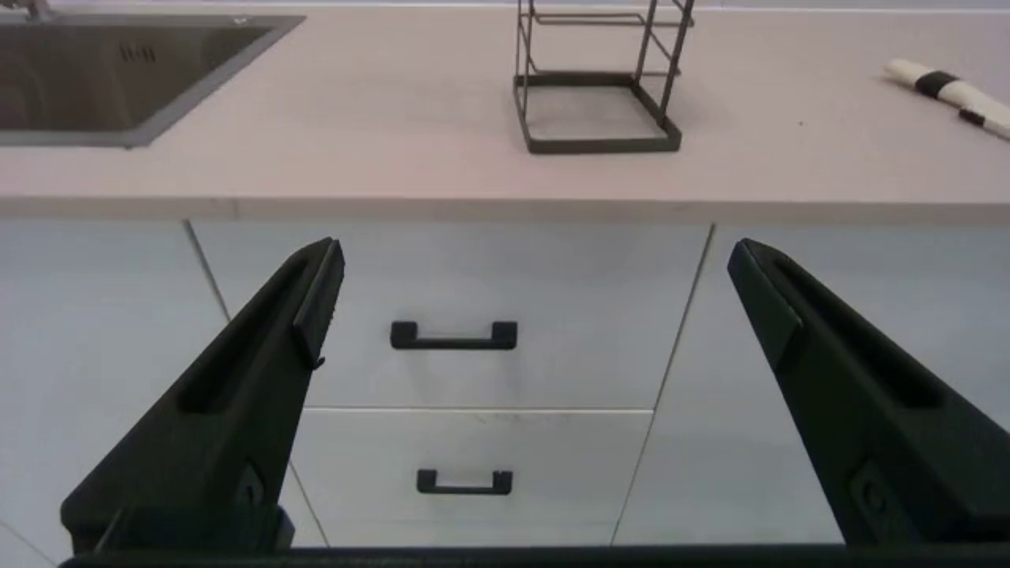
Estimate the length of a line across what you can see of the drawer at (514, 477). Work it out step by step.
Physical size ≈ 35.9 cm
Opposite edges: (300, 476), (631, 478)
Apparent size = √((631 - 300)² + (478 - 476)²) = 331 px
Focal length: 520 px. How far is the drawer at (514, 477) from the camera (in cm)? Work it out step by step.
Distance from the camera = focal length · physical size / apparent size = 520 · 35.9 / 331 = 56.4 cm
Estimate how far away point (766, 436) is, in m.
0.509
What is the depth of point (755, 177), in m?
0.338
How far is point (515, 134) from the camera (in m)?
0.385
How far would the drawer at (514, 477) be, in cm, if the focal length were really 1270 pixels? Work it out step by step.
Distance from the camera = focal length · physical size / apparent size = 1270 · 35.9 / 331 = 137.7 cm
